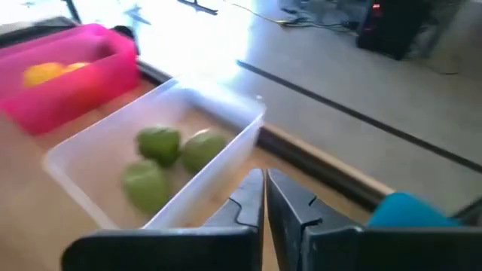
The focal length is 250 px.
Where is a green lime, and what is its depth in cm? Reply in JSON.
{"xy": [146, 184], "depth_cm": 22.9}
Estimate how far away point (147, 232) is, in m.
0.035
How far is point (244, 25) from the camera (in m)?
2.694
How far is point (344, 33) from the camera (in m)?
2.663
